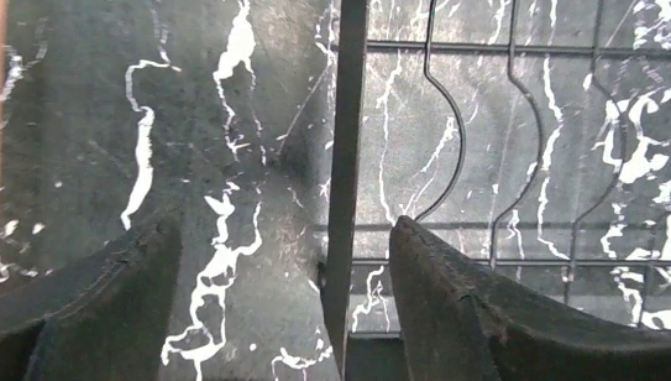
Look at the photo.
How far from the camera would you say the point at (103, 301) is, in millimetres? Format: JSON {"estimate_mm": 88}
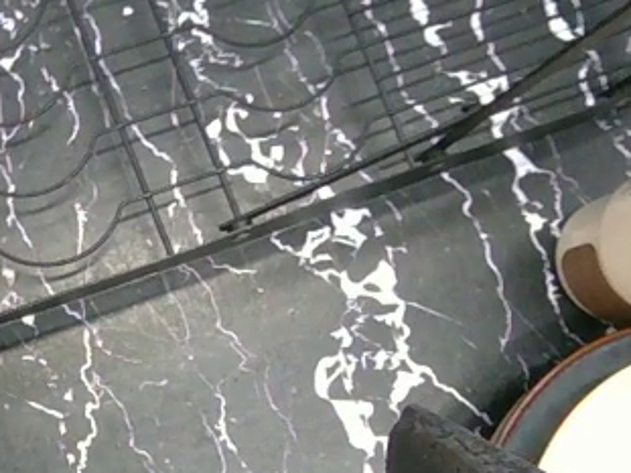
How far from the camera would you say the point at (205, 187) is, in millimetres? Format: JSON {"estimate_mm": 435}
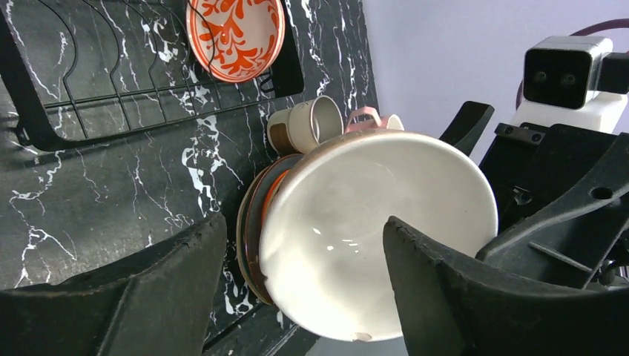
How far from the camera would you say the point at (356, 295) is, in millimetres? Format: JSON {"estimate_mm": 176}
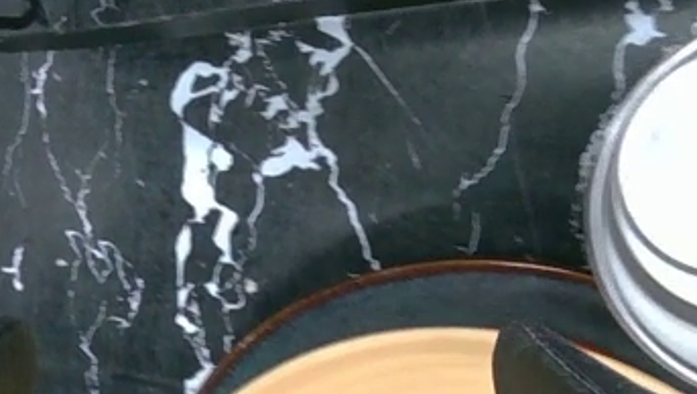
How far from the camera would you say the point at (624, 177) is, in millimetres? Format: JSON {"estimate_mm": 253}
